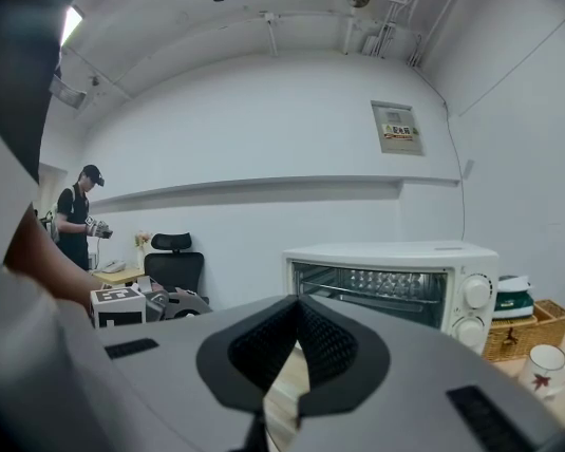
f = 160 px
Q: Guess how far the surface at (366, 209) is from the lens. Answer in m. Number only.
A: 1.213
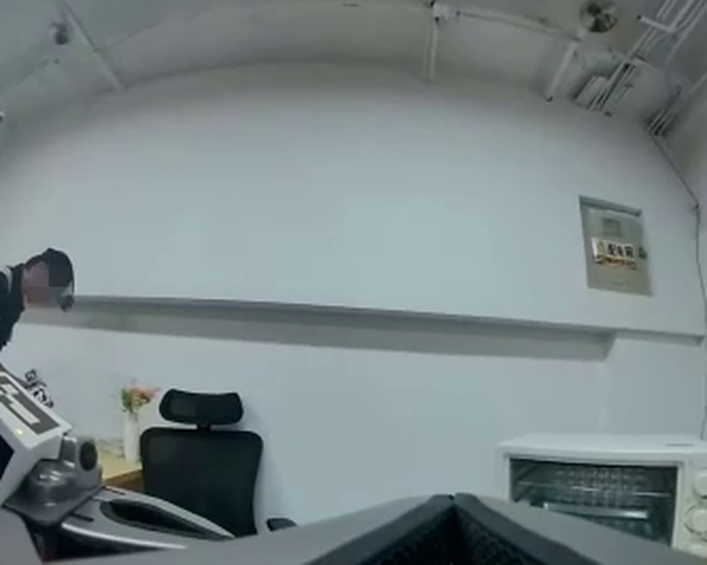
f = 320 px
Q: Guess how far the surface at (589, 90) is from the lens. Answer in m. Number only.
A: 1.627
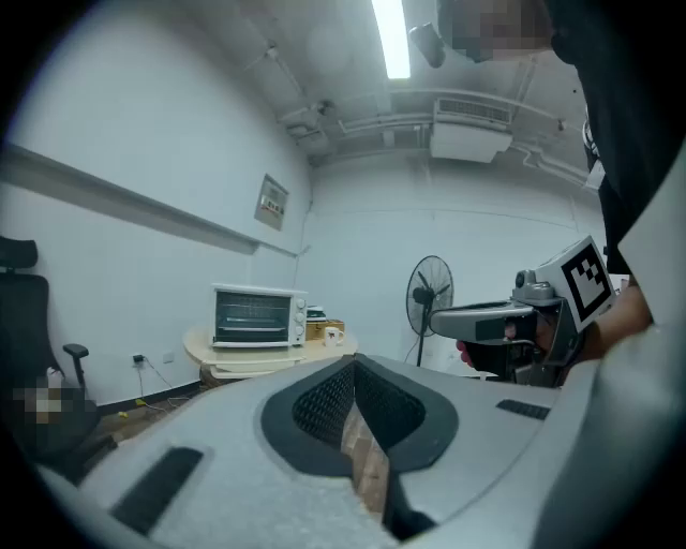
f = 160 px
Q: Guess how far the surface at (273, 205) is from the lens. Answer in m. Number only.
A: 1.772
